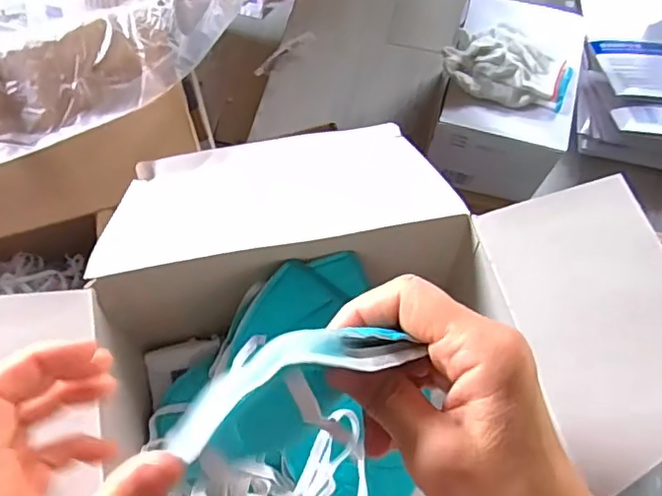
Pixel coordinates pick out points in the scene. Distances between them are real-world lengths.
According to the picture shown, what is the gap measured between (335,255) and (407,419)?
0.630 ft

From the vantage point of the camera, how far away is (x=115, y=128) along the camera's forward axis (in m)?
0.592

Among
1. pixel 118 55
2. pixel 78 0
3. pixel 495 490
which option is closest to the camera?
pixel 495 490

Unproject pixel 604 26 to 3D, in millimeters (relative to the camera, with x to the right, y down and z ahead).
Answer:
(524, -426, 1100)

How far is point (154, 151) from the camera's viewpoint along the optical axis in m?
0.596

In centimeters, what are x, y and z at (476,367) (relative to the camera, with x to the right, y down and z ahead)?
(5.6, 4.6, 22.3)

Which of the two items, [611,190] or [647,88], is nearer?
[611,190]

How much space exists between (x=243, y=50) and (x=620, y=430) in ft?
3.714

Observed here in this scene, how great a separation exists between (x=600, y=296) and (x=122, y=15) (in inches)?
20.69

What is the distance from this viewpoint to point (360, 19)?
1.112 m

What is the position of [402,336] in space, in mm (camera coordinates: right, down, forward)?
(30, 37, 243)

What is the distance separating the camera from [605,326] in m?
0.336

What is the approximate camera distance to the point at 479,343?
0.224 metres

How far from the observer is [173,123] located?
1.969 feet

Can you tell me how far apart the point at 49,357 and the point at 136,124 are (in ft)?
1.300

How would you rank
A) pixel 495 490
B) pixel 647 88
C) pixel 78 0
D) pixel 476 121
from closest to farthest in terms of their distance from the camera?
pixel 495 490 < pixel 78 0 < pixel 476 121 < pixel 647 88

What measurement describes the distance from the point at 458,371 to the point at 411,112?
847mm

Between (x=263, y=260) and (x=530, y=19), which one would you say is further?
(x=530, y=19)

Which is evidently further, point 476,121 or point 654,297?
point 476,121

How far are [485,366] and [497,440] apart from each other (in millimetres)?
28

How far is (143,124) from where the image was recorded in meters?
0.596

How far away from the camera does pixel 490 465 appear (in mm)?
217

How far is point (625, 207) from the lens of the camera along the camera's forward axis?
363 mm
